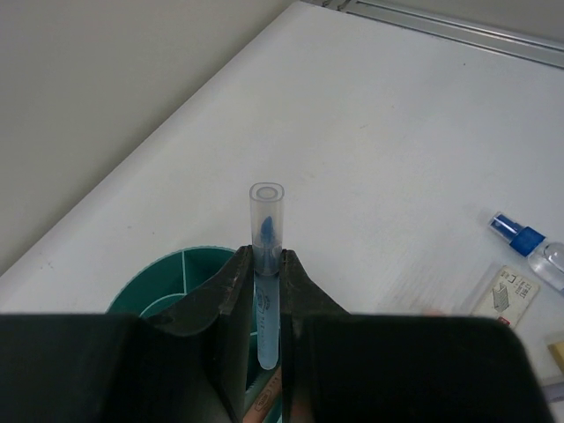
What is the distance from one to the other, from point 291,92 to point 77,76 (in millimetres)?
249

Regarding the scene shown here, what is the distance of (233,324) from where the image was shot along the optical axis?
84mm

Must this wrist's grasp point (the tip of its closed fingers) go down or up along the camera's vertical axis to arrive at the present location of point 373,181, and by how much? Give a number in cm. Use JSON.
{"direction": "up", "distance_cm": 5.4}

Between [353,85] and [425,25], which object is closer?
[353,85]

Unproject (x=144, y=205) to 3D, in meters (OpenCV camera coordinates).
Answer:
(-0.159, -0.013, 0.411)

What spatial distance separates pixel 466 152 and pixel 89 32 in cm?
41.2

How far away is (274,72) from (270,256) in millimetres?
401

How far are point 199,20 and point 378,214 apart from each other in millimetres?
339

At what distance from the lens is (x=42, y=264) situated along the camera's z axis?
39.9cm

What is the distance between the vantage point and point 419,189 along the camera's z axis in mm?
350

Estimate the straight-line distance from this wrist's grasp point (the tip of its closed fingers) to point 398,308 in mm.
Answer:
197

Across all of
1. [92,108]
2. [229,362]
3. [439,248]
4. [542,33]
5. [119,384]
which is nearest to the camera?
[119,384]

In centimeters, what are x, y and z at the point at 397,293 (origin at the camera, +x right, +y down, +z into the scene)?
(10.7, 6.8, 30.6)

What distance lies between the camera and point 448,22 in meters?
0.490

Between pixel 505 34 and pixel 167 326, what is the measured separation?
568mm

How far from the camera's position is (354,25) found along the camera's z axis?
492 millimetres

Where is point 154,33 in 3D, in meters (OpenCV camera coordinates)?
(-0.147, -0.219, 0.406)

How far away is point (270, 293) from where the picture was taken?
0.141 meters

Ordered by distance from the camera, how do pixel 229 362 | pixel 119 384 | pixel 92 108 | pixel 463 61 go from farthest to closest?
1. pixel 463 61
2. pixel 92 108
3. pixel 229 362
4. pixel 119 384

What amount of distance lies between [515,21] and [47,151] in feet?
2.078

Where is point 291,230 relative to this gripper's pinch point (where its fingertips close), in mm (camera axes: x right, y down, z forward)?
(19, -3, 208)

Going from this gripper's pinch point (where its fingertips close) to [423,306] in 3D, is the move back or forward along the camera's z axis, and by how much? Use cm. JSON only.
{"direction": "forward", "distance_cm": 14.7}

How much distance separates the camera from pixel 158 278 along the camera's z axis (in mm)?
266

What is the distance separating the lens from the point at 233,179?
0.403 meters

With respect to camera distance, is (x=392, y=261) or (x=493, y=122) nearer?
(x=392, y=261)

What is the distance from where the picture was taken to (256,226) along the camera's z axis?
134 millimetres

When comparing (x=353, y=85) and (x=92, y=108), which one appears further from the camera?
(x=353, y=85)
